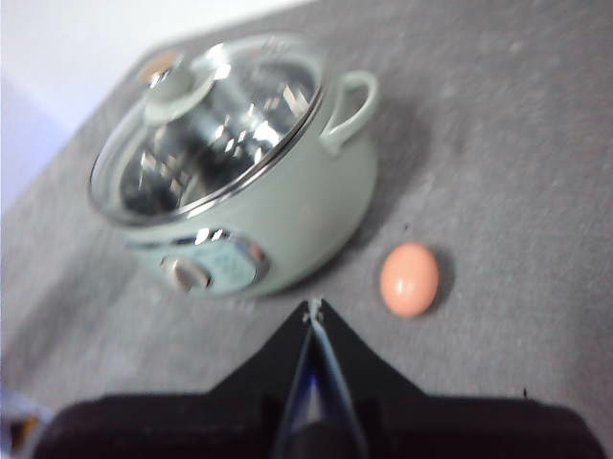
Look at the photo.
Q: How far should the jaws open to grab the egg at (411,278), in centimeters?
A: 4.5 cm
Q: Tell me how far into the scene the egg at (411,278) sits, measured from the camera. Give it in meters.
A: 0.316 m
